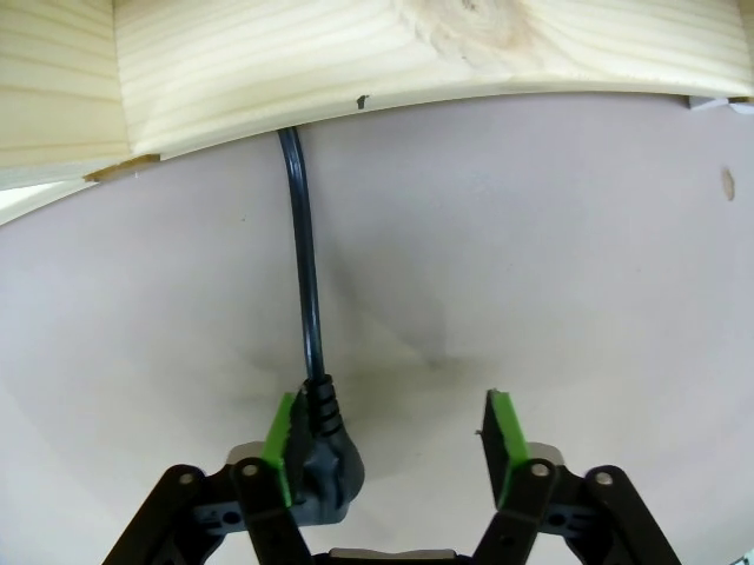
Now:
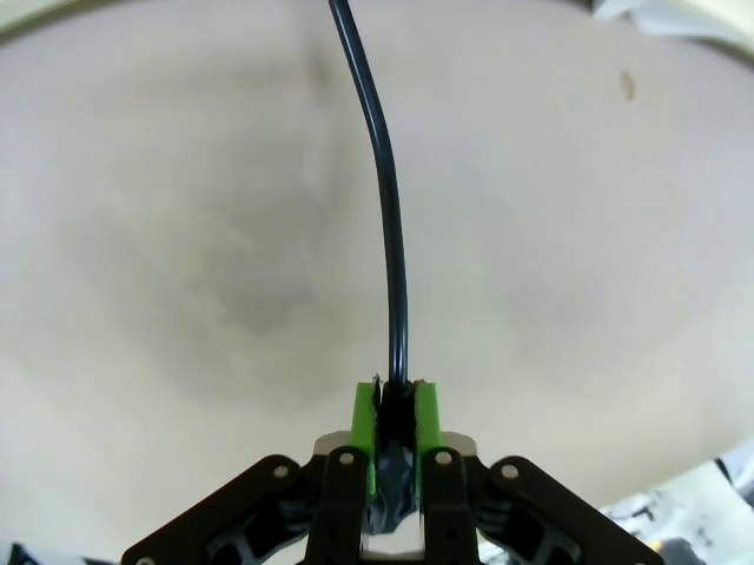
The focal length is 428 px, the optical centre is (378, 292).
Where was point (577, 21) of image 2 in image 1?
[677, 123]
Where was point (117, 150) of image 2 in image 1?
[194, 336]
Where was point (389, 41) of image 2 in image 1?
[485, 192]
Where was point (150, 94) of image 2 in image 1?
[220, 277]
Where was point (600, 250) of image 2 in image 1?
[707, 364]
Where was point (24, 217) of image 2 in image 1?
[102, 395]
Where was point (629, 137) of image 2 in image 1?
[734, 241]
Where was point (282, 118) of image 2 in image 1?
[376, 295]
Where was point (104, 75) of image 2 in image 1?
[162, 255]
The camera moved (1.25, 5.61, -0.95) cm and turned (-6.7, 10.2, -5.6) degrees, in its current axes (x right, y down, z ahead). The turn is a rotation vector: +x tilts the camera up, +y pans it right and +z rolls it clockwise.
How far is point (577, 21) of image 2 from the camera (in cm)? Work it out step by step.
Match in image 1: (677, 123)
Lens distortion: too large to triangulate
Depth: about 16.8 cm
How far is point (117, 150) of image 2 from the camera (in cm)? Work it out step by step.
Match in image 1: (194, 336)
Lens distortion: too large to triangulate
Depth: about 16.3 cm
